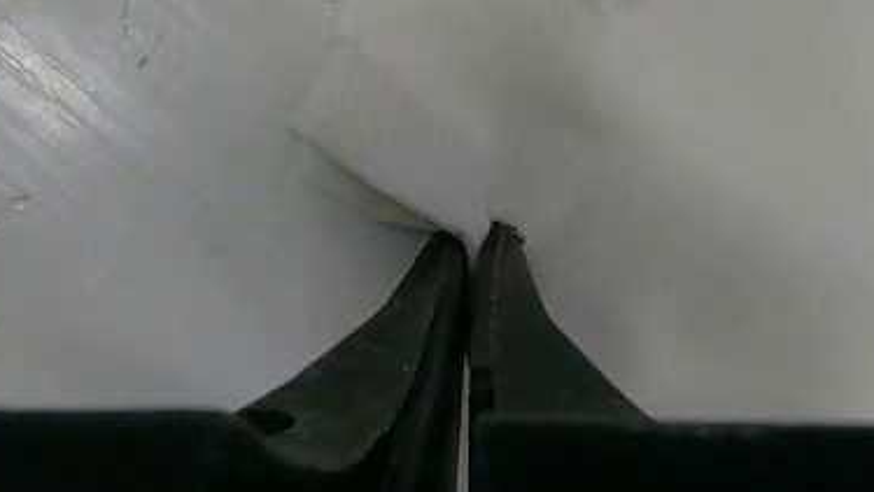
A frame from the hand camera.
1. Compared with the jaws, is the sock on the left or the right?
Right
